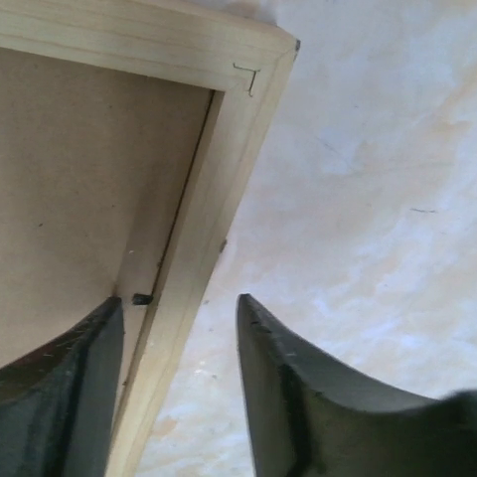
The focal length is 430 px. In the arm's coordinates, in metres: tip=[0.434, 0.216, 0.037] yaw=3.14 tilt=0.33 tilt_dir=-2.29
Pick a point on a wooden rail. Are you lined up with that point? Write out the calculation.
Wooden rail: at (206, 238)
Going straight down, the gripper lands at: (174, 287)
Gap right in the image ≈ 0.011 m
Gap up in the image ≈ 0.021 m
Image right, in the arm's axes = (cos(yaw), sin(yaw)) = (cos(3.14), sin(3.14)) = (-1.000, 0.002)
Image up, in the arm's axes = (-sin(yaw), cos(yaw)) = (-0.002, -1.000)
Move = gap right · image right + gap up · image up = 0.011 · (-1.000, 0.002) + 0.021 · (-0.002, -1.000) = (-0.011, -0.021) m
New position = tip + move = (0.434, 0.216) + (-0.011, -0.021) = (0.423, 0.195) m
Length of the move = √((-0.011)² + (-0.021)²) = 0.024 m
Lined up (within 0.02 m)? 0.024 ≥ 0.02, so no
